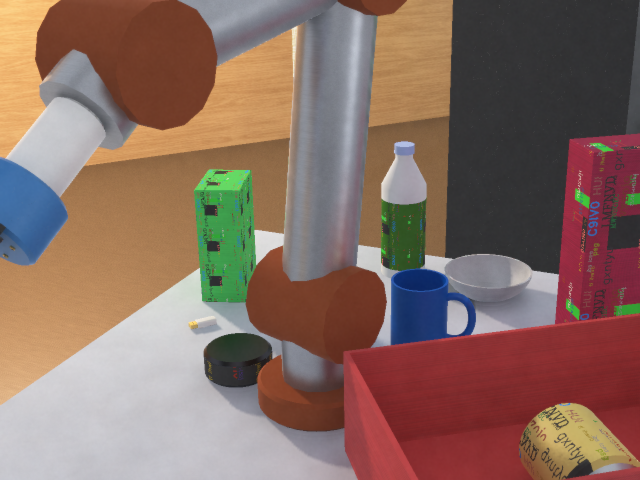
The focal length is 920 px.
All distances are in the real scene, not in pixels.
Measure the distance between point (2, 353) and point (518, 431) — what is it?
1.83 meters

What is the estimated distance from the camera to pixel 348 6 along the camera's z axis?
2.998 feet

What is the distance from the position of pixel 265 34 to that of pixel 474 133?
1.47 meters

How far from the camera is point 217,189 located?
4.225 feet

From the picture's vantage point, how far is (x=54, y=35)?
2.581 ft

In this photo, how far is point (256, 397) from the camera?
109.8 centimetres

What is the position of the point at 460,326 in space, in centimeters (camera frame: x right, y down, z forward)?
(19.2, 11.8, 125.9)

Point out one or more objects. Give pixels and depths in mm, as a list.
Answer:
- bottle [403, 214]: 1370 mm
- bowl [488, 276]: 1390 mm

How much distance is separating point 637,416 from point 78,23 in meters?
0.73

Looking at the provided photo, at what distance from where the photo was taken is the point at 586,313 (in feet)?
3.65

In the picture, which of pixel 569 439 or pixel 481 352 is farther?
pixel 481 352

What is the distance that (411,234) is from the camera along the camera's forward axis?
1.38 m

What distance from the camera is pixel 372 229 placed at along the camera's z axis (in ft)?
10.85

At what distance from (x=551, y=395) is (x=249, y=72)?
3477 mm

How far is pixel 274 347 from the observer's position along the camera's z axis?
3.983 ft

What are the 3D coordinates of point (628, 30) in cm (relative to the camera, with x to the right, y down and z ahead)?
(68.2, -46.3, 203.6)

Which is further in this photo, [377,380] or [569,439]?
[377,380]

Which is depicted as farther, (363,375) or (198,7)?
(363,375)
